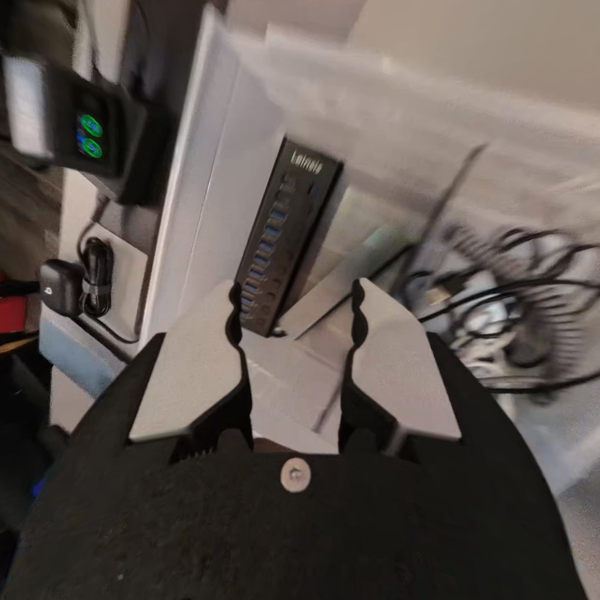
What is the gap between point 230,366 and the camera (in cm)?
7.7

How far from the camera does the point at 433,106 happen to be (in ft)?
0.36

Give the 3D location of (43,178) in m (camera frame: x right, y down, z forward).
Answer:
(-1.369, -0.649, 1.346)

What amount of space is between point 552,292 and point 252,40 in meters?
0.22

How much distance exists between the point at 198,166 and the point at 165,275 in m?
0.07

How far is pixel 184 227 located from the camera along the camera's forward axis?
0.548 feet

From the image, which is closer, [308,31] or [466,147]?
[466,147]

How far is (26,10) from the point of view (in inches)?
44.39

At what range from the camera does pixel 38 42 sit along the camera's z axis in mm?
1144

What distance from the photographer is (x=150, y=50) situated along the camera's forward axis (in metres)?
0.25

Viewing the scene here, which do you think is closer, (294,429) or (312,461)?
(312,461)

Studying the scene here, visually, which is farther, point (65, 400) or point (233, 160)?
point (65, 400)

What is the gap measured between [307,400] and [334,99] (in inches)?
10.12

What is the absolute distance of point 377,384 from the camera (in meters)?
0.07

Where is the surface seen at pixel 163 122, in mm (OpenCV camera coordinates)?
(-136, -177, 250)

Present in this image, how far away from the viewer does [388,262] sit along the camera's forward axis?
0.669ft

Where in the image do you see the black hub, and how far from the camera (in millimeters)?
(285, 233), 207 millimeters

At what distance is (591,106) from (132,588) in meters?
0.28
